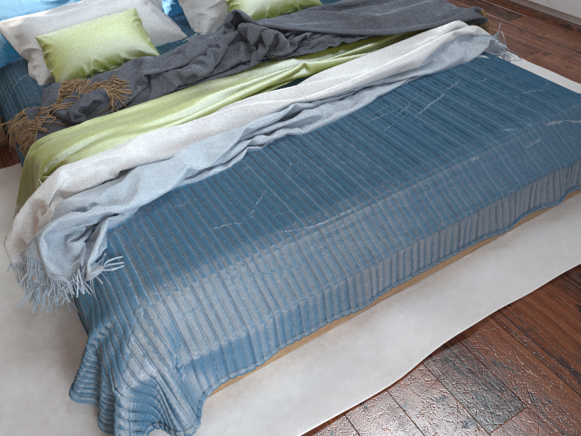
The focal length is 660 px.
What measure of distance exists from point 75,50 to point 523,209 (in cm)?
193

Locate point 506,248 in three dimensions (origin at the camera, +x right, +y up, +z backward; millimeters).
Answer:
(712, -98, -2235)

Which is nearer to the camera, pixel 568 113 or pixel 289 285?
pixel 289 285

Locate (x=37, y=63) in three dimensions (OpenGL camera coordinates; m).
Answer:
(-1.14, 0.68, -2.90)

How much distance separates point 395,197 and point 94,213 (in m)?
0.90

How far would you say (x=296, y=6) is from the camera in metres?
3.17

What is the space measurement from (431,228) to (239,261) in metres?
0.60

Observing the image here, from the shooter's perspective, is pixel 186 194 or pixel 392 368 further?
pixel 186 194

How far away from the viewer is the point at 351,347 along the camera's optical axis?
6.62 ft

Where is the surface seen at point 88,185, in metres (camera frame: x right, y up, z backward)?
(-0.65, 0.10, -2.14)

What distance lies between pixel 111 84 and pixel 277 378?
136 centimetres

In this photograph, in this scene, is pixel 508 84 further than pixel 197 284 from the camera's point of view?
Yes

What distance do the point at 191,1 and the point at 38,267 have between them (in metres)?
1.71

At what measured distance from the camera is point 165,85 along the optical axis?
259 centimetres

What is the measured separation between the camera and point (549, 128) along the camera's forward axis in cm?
229

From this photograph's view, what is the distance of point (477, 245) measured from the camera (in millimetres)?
2237

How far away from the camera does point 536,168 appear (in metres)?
2.21

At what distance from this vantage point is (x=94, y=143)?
2.26 metres

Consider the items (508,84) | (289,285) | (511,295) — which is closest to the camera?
(289,285)

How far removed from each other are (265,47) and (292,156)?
609 mm

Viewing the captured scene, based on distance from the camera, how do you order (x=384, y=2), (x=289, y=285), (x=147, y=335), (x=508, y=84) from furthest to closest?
(x=384, y=2)
(x=508, y=84)
(x=289, y=285)
(x=147, y=335)

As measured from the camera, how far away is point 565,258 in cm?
218

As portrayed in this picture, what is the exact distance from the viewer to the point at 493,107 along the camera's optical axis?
7.80ft
